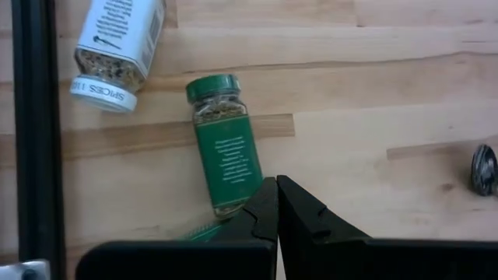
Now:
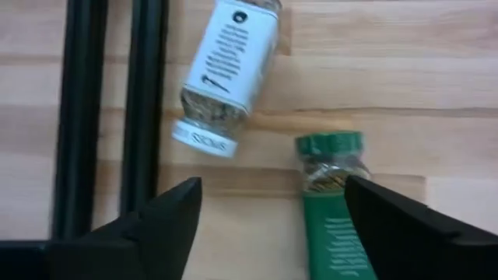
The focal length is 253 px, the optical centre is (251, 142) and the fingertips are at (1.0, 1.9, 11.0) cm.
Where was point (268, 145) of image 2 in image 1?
[167, 102]
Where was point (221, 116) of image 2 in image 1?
[117, 73]
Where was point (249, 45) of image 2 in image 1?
[134, 10]
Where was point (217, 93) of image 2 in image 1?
[110, 51]
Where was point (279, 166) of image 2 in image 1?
[178, 119]
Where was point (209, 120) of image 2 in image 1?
[106, 77]
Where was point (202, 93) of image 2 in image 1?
[95, 51]
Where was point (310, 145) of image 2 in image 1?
[196, 88]
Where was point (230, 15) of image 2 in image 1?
out of view
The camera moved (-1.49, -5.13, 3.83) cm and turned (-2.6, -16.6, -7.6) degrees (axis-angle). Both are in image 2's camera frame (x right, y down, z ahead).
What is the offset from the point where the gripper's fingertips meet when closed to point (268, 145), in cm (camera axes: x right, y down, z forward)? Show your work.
Match in image 1: (167, 102)
Lens distortion: small
Without the rotation = (167, 102) rotated by (2.6, 16.6, 7.6) degrees = (249, 87)
Disparity in y = 87 - 145 = -58 px
Pixels from centre = 87 - 142 = -55 px
Depth = (focal length · move down - pixels from centre · move ahead) / disparity = (253 · (-5.13) - (-55) · 3.83) / (-58) = (-1297.89 - (-210.65)) / (-58) = -1087.24 / (-58) = 18.7 cm
Right of the camera = (x - centre x) · depth / focal length = (268 - 251) · 18.7 / 253 = 1.3 cm
Down from the camera = (y - centre y) · depth / focal length = (145 - 142) · 18.7 / 253 = 0.2 cm
From the fingertips = (right, down, depth) - fingertips = (1.3, 0.2, 18.7) - (1.0, 1.9, 11.0) = (0.3, -1.7, 7.7) cm
Would closing now pinch that exact spot? no
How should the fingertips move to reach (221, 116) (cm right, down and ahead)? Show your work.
Match in image 1: (117, 73)
Lens distortion: small
Without the rotation = (117, 73) rotated by (2.6, 16.6, 7.6) degrees = (209, 56)
Disparity in y = 56 - 116 = -60 px
Pixels from centre = 56 - 142 = -86 px
Depth = (focal length · move down - pixels from centre · move ahead) / disparity = (253 · (-5.13) - (-86) · 3.83) / (-60) = (-1297.89 - (-329.38)) / (-60) = -968.51 / (-60) = 16.1 cm
Right of the camera = (x - centre x) · depth / focal length = (221 - 251) · 16.1 / 253 = -1.9 cm
Down from the camera = (y - centre y) · depth / focal length = (116 - 142) · 16.1 / 253 = -1.7 cm
From the fingertips = (right, down, depth) - fingertips = (-1.9, -1.7, 16.1) - (1.0, 1.9, 11.0) = (-2.9, -3.6, 5.1) cm
Would closing now pinch that exact spot? no
